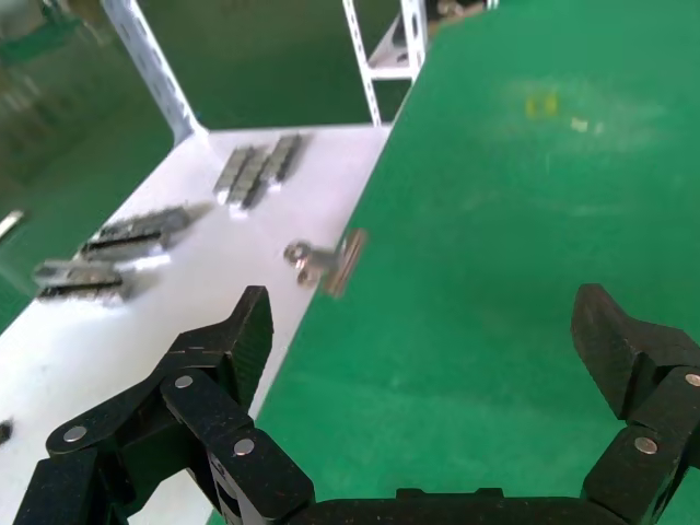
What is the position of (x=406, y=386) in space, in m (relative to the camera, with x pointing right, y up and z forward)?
(0.038, -0.082, 0.312)

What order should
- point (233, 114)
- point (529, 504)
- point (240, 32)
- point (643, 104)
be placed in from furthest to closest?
point (240, 32), point (233, 114), point (643, 104), point (529, 504)

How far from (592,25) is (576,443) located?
56.6 cm

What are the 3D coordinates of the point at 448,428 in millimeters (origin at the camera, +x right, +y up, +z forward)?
(61, -101, 285)

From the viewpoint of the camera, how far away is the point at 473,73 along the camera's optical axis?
1.919 ft

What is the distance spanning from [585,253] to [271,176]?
0.505 metres

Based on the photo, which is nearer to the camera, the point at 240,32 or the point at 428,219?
the point at 428,219

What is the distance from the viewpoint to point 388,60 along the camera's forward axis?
5.754 ft

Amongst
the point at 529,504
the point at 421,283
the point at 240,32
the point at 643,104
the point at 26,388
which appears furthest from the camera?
the point at 240,32

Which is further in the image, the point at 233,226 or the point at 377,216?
the point at 233,226

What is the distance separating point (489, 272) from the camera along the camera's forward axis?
0.364 metres

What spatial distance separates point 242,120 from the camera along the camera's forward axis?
2.424 meters

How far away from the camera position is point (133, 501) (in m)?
0.106

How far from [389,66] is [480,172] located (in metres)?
1.412

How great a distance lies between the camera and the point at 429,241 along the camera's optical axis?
15.88 inches

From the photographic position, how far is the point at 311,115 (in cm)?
228.1

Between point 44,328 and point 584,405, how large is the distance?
663mm

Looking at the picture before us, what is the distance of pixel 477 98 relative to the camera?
0.543 m

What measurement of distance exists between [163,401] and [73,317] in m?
0.634

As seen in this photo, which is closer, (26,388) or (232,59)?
(26,388)

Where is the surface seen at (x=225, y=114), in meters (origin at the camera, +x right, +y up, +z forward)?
(-0.632, 0.762, 2.507)

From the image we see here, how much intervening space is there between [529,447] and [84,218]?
8.570 feet

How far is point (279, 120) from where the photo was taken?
2326mm
